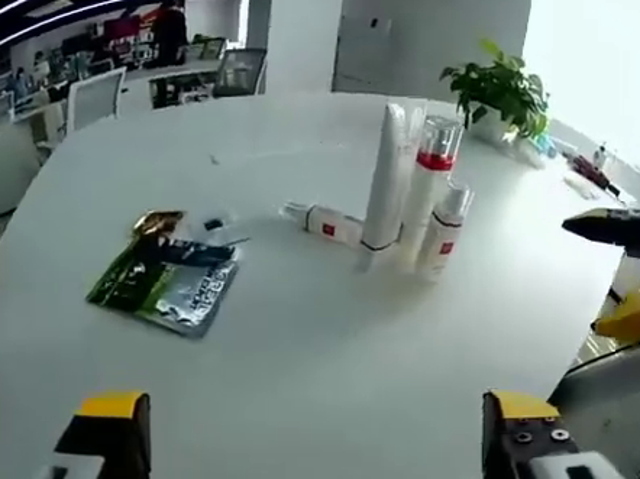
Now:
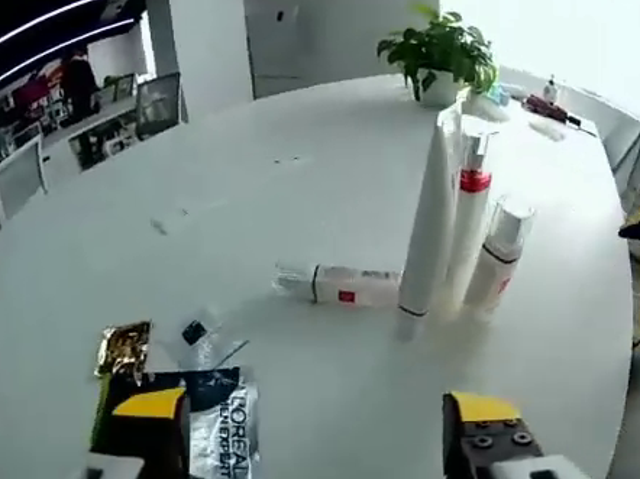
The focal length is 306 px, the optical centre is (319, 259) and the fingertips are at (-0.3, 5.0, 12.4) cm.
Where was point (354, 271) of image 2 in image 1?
[338, 213]
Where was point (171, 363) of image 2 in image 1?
[189, 238]
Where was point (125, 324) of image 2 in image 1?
[163, 210]
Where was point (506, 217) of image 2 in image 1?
[450, 191]
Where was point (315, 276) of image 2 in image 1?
[310, 211]
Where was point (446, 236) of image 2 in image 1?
[395, 191]
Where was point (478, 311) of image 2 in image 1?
[426, 268]
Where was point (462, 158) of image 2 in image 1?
[422, 140]
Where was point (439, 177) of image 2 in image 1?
[390, 139]
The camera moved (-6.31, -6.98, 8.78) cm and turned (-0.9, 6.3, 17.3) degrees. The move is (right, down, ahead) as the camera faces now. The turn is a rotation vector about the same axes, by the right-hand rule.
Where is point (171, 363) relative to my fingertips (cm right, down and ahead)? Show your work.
In image 1: (189, 238)
Lens distortion: too large to triangulate
Estimated depth ≈ 23.9 cm
Right of the camera ≈ -13.2 cm
Down from the camera ≈ 9.4 cm
From the fingertips = (right, down, depth) - fingertips = (-13.2, 9.4, 23.9) - (-0.3, 5.0, 12.4) = (-12.9, 4.4, 11.5) cm
Is that point where the fingertips would close? no
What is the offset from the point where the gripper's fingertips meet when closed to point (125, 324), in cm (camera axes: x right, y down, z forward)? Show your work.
In image 1: (163, 210)
Lens distortion: too large to triangulate
Estimated depth ≈ 27.4 cm
Right of the camera ≈ -20.8 cm
Down from the camera ≈ 7.0 cm
From the fingertips = (right, down, depth) - fingertips = (-20.8, 7.0, 27.4) - (-0.3, 5.0, 12.4) = (-20.5, 2.0, 15.0) cm
Is that point where the fingertips would close? no
